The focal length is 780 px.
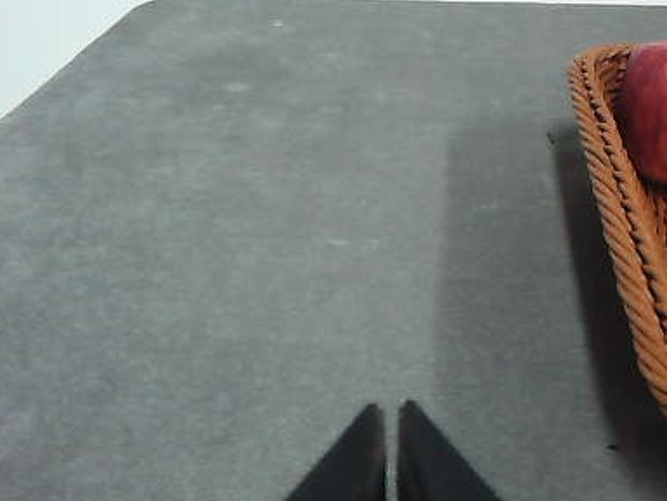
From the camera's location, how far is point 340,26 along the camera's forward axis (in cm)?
65.2

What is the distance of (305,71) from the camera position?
56.7 cm

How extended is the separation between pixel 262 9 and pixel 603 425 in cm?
52.8

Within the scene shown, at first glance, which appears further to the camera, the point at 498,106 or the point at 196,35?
the point at 196,35

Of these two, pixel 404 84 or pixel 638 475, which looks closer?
pixel 638 475

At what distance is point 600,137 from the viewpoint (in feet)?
1.076

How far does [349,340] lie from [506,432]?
0.247 feet

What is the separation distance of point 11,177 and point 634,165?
329 mm

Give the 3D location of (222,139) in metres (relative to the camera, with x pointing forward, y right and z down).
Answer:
(0.474, -0.066, -0.066)

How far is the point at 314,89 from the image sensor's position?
1.762 feet

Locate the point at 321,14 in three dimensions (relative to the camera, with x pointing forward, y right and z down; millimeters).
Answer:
(681, -10, -204)

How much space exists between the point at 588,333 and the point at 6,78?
670mm

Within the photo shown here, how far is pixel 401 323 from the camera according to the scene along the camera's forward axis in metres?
0.325

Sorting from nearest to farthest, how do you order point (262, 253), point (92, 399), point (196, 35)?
1. point (92, 399)
2. point (262, 253)
3. point (196, 35)

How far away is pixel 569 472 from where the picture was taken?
257mm

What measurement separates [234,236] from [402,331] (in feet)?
0.353

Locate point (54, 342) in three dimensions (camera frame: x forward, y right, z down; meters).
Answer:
(0.325, -0.111, 0.037)

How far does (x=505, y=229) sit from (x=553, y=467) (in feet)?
0.481

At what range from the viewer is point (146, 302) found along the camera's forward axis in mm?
344

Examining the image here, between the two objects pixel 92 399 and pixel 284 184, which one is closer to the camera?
pixel 92 399

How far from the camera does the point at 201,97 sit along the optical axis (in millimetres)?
530

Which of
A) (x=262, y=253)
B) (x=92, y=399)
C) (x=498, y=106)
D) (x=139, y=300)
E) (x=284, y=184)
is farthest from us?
(x=498, y=106)

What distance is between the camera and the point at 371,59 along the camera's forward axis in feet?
1.919
